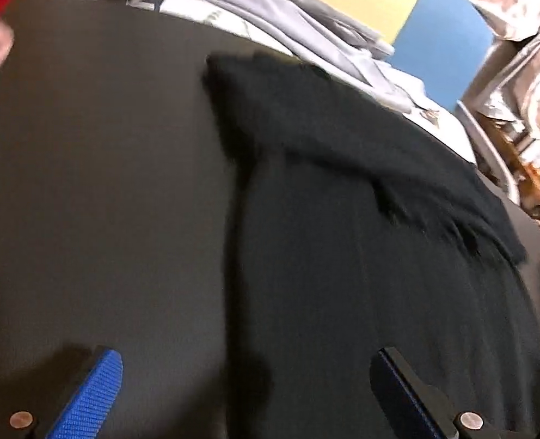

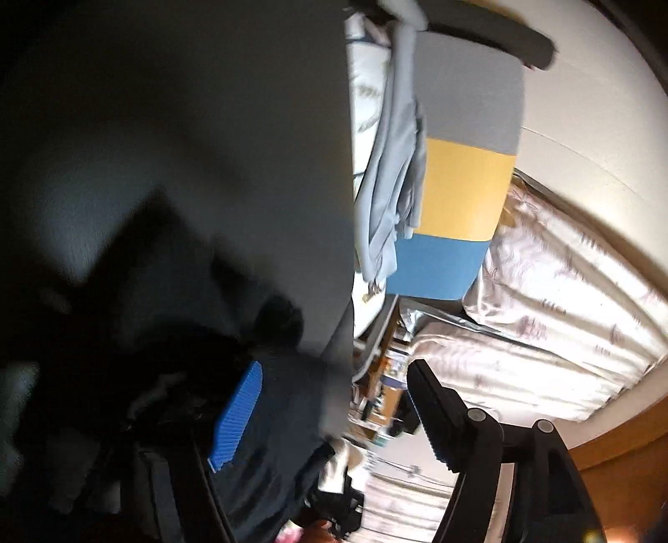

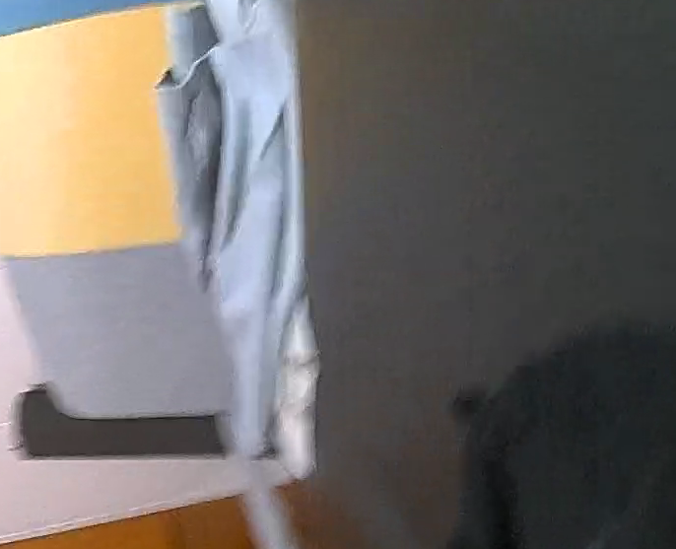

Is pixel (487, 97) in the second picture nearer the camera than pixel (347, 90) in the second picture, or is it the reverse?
Pixel (347, 90) in the second picture, I think.
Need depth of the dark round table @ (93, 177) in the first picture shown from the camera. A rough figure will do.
17 centimetres from the camera.
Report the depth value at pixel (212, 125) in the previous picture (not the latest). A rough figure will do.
About 10 centimetres from the camera.
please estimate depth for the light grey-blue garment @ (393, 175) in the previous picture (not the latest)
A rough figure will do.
About 63 centimetres from the camera.
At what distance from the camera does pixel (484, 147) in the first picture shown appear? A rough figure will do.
96 centimetres, roughly.
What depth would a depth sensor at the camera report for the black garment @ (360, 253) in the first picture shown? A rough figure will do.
I'd say 21 centimetres.
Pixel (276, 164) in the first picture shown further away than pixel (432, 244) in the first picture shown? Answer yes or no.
No.
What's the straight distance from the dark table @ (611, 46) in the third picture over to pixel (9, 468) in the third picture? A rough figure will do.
roughly 164 centimetres
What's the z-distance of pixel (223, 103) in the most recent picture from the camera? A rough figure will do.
Approximately 79 centimetres.
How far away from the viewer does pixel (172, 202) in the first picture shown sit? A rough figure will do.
19 centimetres, roughly.
